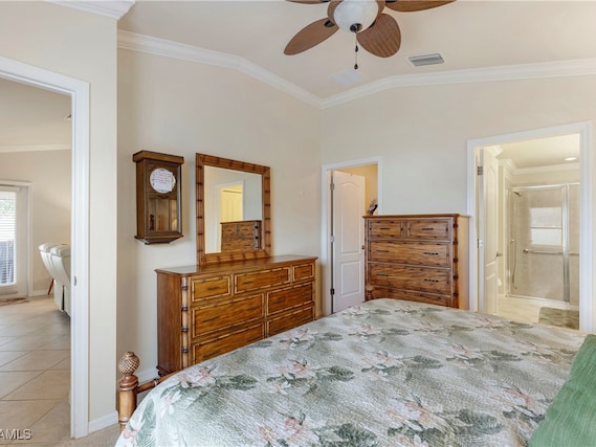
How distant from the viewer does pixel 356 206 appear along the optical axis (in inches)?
188

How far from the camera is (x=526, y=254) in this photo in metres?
5.63

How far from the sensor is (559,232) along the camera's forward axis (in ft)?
17.3

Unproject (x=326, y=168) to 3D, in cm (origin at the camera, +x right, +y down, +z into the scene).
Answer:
(40, -78, 432)

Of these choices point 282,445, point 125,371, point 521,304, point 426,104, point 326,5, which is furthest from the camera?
point 521,304

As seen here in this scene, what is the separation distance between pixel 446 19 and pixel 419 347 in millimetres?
2389

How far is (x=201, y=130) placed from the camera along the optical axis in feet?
9.80

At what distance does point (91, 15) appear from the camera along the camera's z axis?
1936 mm

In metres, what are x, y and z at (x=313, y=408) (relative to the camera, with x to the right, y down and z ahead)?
(0.05, 0.54, 0.90)

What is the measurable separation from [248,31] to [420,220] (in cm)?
236

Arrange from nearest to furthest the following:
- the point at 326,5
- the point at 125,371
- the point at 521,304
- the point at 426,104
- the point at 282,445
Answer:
1. the point at 282,445
2. the point at 125,371
3. the point at 326,5
4. the point at 426,104
5. the point at 521,304

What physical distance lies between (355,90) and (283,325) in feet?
9.78

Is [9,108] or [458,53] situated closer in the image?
[458,53]

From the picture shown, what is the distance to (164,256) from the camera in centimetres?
266

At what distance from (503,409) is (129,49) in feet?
10.6

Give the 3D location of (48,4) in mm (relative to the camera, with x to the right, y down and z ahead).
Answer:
(-1488, -1305, 1800)

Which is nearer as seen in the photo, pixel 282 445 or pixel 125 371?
pixel 282 445

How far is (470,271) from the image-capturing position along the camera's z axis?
3.18 meters

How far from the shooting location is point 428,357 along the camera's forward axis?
4.09 ft

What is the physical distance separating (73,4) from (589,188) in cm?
410

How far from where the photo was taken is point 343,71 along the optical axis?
3386mm

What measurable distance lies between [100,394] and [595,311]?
3.89 metres

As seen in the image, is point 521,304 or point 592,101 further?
point 521,304
